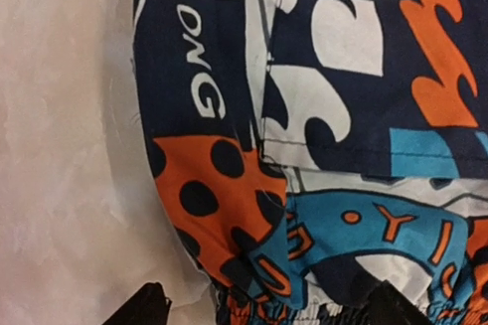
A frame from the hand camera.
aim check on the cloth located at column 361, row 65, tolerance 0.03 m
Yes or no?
no
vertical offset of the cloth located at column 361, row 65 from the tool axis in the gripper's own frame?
0.059 m up
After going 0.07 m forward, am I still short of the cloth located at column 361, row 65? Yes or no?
no
